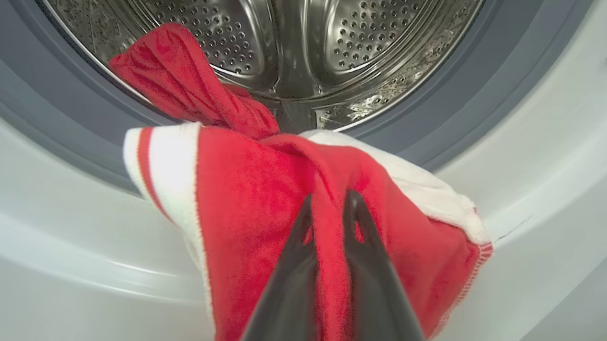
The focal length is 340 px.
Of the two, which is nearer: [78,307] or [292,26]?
[78,307]

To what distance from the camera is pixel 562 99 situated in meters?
0.165

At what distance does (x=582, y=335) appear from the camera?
49.1 cm

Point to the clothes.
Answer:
(251, 200)

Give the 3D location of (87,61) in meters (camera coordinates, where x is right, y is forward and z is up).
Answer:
(-0.143, 0.223, 0.073)

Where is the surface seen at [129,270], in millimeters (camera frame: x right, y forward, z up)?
(-118, 239, -68)

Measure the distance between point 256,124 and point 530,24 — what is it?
17.6cm

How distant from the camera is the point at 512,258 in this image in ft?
0.730

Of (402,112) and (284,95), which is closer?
(402,112)

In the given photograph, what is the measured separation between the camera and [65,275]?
225 mm

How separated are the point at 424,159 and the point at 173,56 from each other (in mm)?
184

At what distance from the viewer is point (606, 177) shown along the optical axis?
178 millimetres

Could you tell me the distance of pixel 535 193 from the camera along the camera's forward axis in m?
0.197

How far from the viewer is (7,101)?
0.166 m

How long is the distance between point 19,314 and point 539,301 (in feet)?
1.304

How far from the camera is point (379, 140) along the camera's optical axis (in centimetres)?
21.9

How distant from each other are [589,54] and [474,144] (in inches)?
2.88

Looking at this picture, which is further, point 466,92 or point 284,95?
point 284,95
